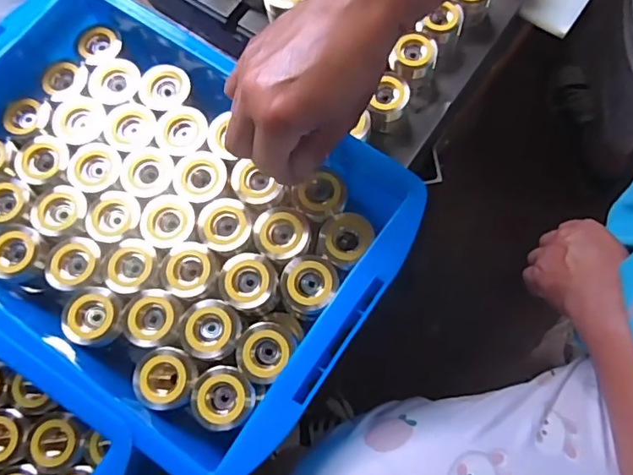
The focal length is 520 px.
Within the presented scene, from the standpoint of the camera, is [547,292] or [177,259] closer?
[177,259]

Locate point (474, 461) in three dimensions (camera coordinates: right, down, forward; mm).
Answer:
(101, 142, 325)

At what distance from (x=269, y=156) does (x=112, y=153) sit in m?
0.161

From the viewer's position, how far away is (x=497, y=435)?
1.144ft

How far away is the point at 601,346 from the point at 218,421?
277 mm

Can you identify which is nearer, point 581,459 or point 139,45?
point 581,459

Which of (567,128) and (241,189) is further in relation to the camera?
(567,128)

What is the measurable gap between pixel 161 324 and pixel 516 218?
0.650 m

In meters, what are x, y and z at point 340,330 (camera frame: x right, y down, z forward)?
(0.015, 0.059, 0.330)

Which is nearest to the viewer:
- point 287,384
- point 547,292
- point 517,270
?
point 287,384

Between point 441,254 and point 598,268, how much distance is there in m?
0.444

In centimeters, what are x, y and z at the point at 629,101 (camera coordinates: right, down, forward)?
(41.8, -18.3, 67.1)

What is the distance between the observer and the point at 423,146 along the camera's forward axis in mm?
453

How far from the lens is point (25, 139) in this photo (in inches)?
16.71

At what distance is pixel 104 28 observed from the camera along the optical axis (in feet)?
1.456

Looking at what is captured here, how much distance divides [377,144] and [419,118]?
0.045m

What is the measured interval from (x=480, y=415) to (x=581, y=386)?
9.8cm

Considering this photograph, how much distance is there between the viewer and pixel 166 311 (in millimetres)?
374

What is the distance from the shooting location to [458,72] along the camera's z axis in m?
0.468

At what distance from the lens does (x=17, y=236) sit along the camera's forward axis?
15.58 inches

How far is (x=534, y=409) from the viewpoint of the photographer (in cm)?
38.2

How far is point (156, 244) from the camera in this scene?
1.277 ft

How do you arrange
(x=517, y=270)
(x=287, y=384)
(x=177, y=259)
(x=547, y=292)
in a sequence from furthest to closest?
(x=517, y=270) > (x=547, y=292) > (x=177, y=259) > (x=287, y=384)
